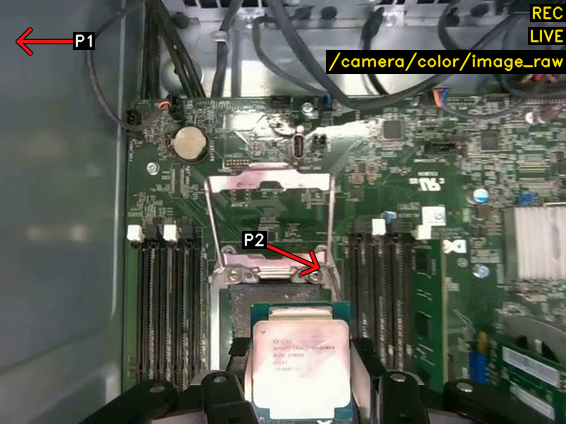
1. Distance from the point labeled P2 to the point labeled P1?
167 millimetres.
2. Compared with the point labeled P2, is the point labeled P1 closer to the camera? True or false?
True.
